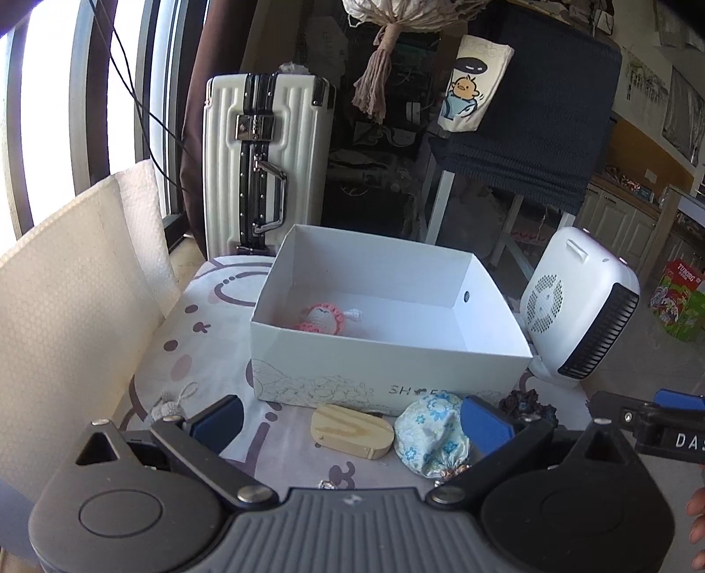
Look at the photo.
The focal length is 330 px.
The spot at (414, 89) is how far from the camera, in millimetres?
1182 mm or so.
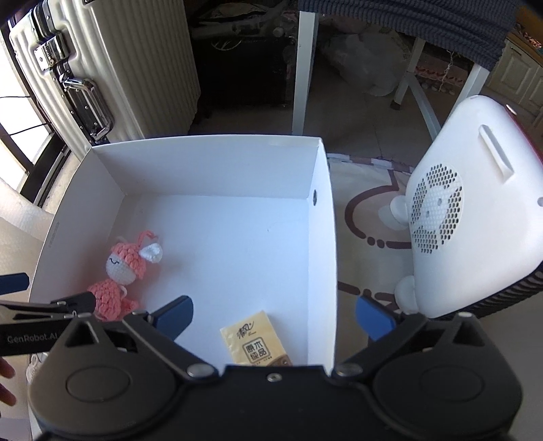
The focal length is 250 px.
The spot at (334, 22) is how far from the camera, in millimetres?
625 mm or so.
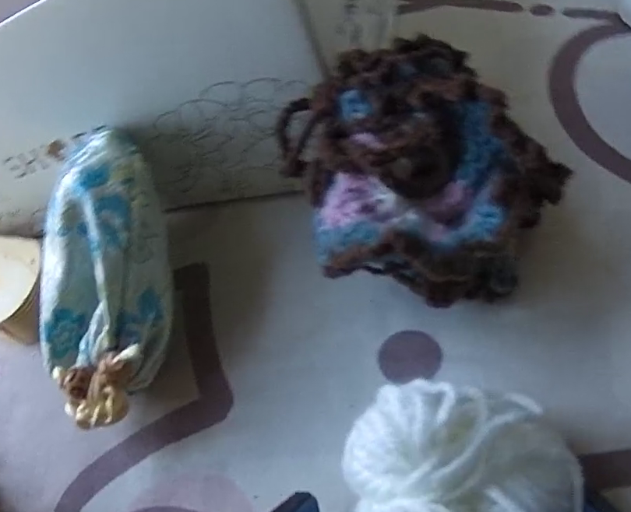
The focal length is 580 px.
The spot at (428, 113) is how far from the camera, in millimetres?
151 mm or so.
